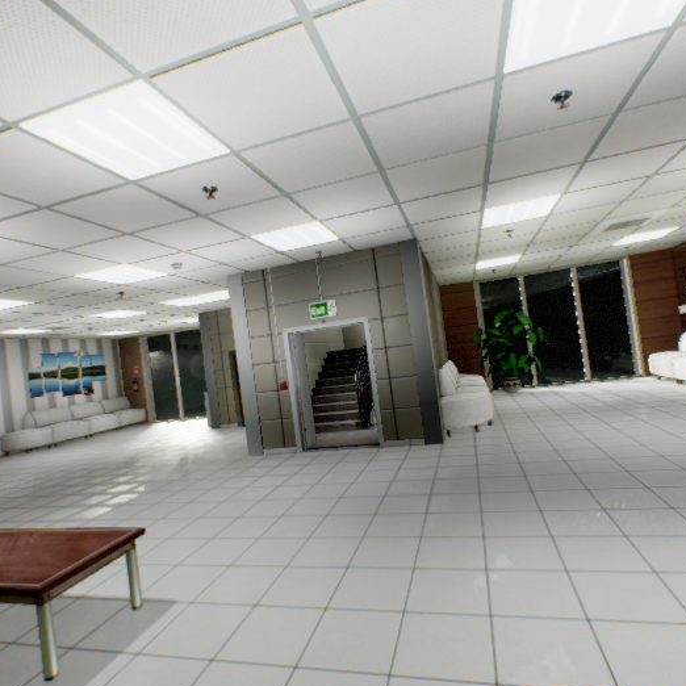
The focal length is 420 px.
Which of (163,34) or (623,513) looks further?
(623,513)

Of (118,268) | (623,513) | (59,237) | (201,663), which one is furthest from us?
(118,268)

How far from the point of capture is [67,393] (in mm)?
13727

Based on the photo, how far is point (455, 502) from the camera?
412cm

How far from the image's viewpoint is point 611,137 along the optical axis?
3.94 metres

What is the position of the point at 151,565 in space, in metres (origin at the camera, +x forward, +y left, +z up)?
(3.61, 1.64, -1.91)

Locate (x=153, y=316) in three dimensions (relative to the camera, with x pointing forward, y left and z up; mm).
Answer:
(11378, 5108, 717)

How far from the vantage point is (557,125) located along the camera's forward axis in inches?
141

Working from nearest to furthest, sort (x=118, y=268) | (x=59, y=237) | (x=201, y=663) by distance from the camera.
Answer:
1. (x=201, y=663)
2. (x=59, y=237)
3. (x=118, y=268)

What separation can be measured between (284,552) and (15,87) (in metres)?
3.64

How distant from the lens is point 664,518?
3.25 metres

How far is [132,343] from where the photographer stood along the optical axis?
625 inches

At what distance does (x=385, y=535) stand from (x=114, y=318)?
9986 mm

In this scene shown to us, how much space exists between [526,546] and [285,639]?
6.04ft

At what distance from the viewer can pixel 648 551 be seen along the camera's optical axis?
2.82m

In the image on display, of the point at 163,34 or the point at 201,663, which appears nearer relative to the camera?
the point at 163,34

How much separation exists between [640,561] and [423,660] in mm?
1656

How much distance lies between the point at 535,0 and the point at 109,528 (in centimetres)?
426

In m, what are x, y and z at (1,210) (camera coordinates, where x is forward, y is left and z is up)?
(3.89, 3.12, 1.21)

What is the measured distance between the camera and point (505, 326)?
11.5 metres

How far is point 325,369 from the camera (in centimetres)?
1119

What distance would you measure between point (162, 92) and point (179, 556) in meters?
3.61
